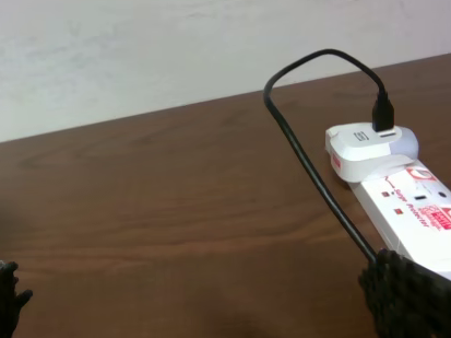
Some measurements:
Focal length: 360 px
Estimate the straight-line distance from the gripper tips to the white adapter located at (431, 230).
9.7 inches.

